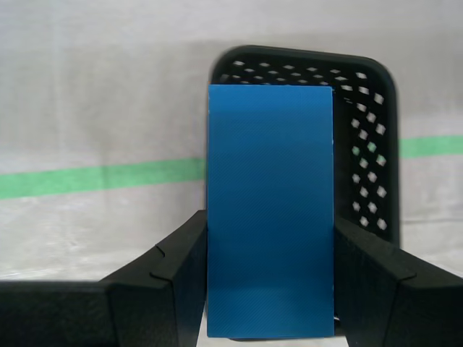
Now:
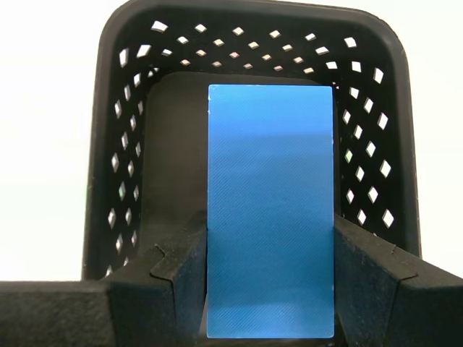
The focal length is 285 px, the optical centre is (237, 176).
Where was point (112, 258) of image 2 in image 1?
hidden
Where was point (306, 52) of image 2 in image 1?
[331, 79]
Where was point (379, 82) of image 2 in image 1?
[379, 103]
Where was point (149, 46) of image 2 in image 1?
[227, 75]
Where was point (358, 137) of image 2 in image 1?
[363, 139]
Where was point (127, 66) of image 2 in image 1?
hidden
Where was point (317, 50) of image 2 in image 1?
[338, 78]
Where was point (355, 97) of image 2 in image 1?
[362, 110]
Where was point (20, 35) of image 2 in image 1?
[127, 60]
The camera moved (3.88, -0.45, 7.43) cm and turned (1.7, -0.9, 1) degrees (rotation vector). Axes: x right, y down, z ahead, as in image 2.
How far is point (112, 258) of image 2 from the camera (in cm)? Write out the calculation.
Match in image 1: hidden, so can't triangulate
Depth by eye ≈ 12.3 cm
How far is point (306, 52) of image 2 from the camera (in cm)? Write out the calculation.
Match in image 1: (331, 79)
Lens distortion: small
With the camera's turn undone = (331, 79) rotated by (-1.7, 0.9, -1) degrees = (333, 86)
Disparity in y = 86 - 52 = 34 px
Pixels from centre = 86 - 176 = -90 px
Depth = (focal length · move down - pixels from centre · move ahead) / disparity = (285 · (-0.45) - (-90) · 7.43) / 34 = (-128.25 - (-668.7)) / 34 = 540.45 / 34 = 15.9 cm
